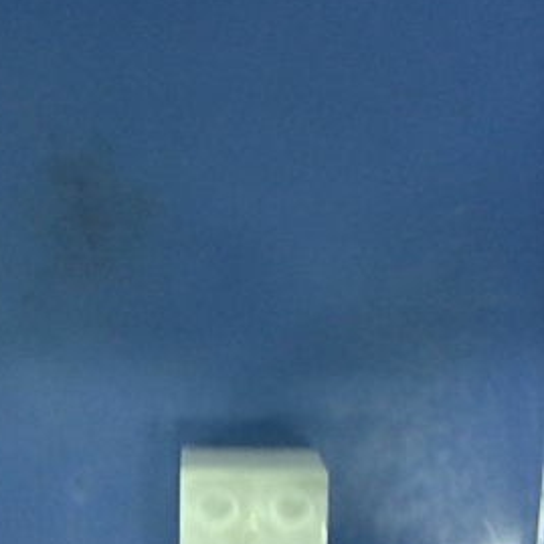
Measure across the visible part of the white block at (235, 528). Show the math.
Real size ≈ 3.0 cm
Edges: (181, 527), (327, 530)
Size in pixels = sqrt((327 - 181)^2 + (530 - 527)^2) = 146 px
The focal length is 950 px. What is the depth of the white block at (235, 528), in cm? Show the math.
Distance = focal length * real size / size in pixels = 950 * 3.0 / 146 = 19.5 cm
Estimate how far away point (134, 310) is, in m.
0.20
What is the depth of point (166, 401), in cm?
20.7
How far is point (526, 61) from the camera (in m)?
0.19
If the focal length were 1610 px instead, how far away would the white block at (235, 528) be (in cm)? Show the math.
Distance = focal length * real size / size in pixels = 1610 * 3.0 / 146 = 33.1 cm
